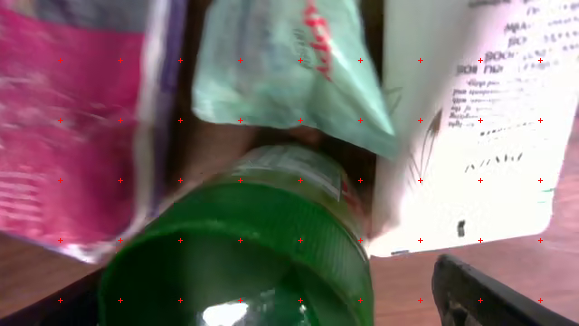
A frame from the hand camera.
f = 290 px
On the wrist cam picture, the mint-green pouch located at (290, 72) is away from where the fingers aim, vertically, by 5.9 cm up.
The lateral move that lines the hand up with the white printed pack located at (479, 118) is 5.6 cm right.
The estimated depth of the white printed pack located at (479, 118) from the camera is 8.4 cm.
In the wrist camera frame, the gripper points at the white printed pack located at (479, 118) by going up.
